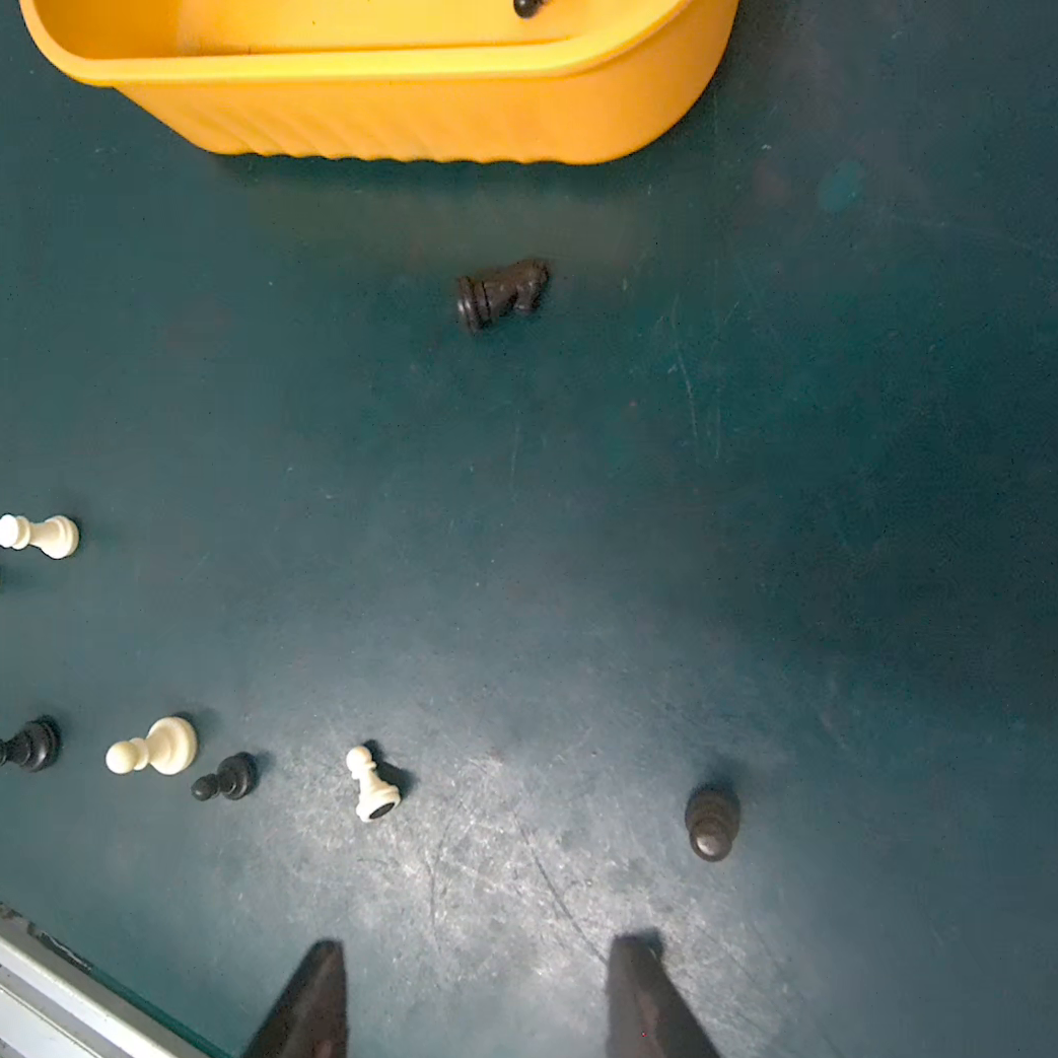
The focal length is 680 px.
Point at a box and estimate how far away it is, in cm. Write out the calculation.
Location: (418, 104)
Edge pixels: (79, 82), (709, 82)
Span in the image = 709 - 79 = 630 px
True span: about 20.4 cm
Depth = focal length * true span / span in the image = 680 * 20.4 / 630 = 22.0 cm
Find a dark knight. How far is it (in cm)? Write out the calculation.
Location: (504, 292)
Edge pixels: (457, 306), (547, 283)
Span in the image = sqrt((547 - 457)^2 + (306 - 283)^2) = 93 px
True span: about 3.2 cm
Depth = focal length * true span / span in the image = 680 * 3.2 / 93 = 23.4 cm
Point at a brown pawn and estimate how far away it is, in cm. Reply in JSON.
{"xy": [712, 823], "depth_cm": 19.4}
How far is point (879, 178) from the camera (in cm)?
20.6
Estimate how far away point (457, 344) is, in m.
0.251
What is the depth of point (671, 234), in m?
0.227
